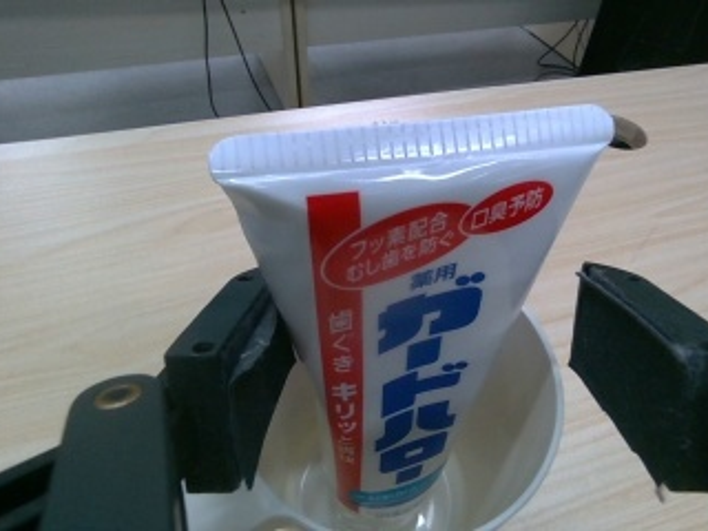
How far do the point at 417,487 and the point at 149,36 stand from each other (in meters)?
1.25

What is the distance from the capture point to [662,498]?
0.585 feet

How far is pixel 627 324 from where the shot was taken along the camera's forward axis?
0.08 meters

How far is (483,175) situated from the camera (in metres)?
0.06

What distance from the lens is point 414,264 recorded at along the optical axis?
0.211 feet

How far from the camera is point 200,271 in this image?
255mm

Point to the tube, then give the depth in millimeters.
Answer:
(421, 332), 73 millimeters

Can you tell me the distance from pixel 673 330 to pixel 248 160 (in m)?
0.07

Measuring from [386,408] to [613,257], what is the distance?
0.760 feet

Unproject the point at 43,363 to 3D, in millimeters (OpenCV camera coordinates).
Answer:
(-135, 43, 219)

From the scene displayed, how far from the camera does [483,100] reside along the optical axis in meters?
0.38

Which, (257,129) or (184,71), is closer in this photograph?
(257,129)

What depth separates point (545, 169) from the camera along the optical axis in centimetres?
5.9

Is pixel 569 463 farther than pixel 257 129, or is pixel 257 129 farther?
pixel 257 129

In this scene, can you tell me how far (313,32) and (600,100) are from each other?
40.39 inches

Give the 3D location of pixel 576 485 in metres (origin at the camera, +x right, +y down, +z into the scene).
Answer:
(0.088, 0.087, 0.182)

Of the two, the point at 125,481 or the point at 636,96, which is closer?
the point at 125,481

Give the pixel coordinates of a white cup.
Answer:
(521, 441)

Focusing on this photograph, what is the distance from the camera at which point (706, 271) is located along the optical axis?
25.8cm
